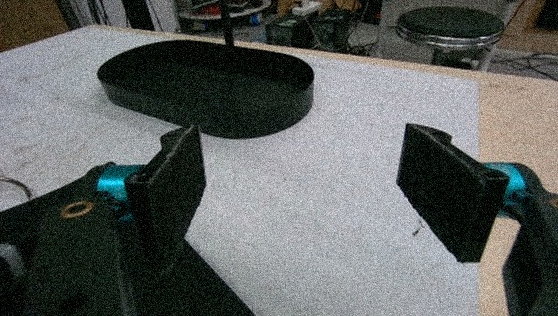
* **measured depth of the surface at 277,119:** 11 inches
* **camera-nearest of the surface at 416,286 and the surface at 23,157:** the surface at 416,286
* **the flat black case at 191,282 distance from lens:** 6 inches
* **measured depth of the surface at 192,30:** 110 inches
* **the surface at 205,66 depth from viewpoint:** 17 inches
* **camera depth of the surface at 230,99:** 14 inches
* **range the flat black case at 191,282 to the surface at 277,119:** 7 inches
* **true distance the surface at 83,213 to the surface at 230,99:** 12 inches
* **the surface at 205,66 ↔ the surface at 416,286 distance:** 16 inches
